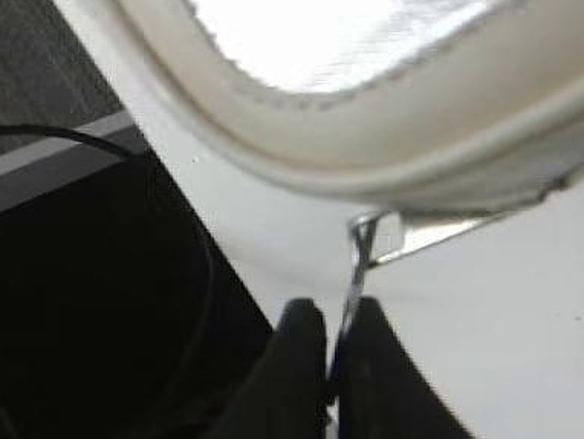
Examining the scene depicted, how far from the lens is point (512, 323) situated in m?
0.218

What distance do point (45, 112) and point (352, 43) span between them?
4.283 feet

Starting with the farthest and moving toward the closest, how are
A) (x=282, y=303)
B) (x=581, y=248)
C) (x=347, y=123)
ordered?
(x=282, y=303) > (x=581, y=248) > (x=347, y=123)

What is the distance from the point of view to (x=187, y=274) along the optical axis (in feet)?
1.460

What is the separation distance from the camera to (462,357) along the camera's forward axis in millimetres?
226

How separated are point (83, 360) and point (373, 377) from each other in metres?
0.403

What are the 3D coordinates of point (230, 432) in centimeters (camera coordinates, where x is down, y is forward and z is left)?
(2.3, 8.3, 0.7)

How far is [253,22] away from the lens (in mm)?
103

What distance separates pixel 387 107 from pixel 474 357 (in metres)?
0.151

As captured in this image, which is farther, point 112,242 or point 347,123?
point 112,242

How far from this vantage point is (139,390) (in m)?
0.463

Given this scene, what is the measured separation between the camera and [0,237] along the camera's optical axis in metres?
0.478

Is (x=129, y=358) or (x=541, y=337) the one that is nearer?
(x=541, y=337)

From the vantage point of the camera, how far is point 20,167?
0.502m

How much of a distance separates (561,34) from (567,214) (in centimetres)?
13.9

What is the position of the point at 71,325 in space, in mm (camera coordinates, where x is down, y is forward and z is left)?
(64, 468, 133)

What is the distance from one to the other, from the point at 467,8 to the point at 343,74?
0.018 meters

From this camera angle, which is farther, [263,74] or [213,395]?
[213,395]

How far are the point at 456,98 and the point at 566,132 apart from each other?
0.042ft

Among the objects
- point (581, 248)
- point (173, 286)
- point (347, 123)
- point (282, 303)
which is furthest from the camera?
point (173, 286)

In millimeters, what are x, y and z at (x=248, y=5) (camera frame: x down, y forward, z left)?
(-29, 103, 6)

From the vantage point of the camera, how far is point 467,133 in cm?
8.4

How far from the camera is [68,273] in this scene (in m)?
0.471
